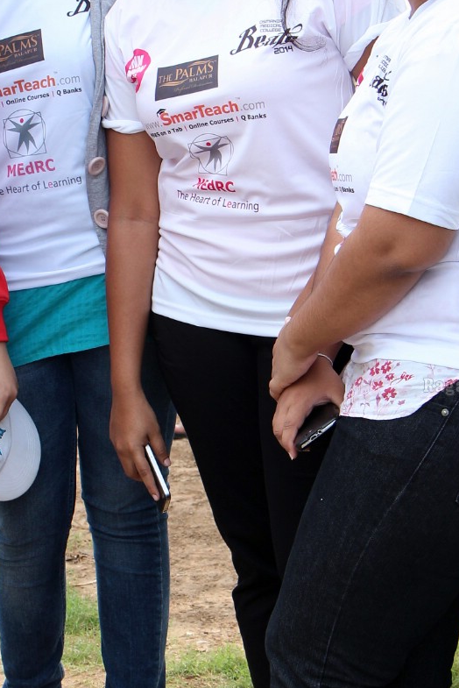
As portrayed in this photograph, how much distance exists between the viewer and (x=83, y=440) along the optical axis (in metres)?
3.13

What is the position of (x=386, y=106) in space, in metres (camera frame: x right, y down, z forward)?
(0.23, -0.34, 2.13)

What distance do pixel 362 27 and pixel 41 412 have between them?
1.05 m

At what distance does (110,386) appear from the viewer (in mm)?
3028

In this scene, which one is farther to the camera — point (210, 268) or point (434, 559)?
point (210, 268)

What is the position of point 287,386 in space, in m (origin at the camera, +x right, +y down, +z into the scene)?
(0.10, 0.07, 2.44)

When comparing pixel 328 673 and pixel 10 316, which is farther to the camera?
pixel 10 316

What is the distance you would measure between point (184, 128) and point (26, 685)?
141 centimetres

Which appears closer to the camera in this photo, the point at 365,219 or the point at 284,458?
the point at 365,219

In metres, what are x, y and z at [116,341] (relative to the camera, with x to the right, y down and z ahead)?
(-0.22, -0.01, 2.88)

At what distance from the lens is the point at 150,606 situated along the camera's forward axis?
10.3 ft

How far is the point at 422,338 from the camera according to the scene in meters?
2.16

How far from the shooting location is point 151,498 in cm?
306

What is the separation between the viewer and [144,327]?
9.47 feet

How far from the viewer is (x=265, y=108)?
2620 millimetres

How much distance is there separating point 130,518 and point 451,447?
3.74ft

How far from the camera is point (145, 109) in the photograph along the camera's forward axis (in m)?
2.74

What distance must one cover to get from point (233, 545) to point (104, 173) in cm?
80

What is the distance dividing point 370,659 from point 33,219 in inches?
49.1

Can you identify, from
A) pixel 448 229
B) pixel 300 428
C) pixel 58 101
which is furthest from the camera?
pixel 58 101

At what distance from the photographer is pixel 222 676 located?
394cm

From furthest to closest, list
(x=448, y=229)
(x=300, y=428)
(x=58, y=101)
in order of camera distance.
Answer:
(x=58, y=101), (x=300, y=428), (x=448, y=229)

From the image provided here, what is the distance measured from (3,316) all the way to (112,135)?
1.46 ft
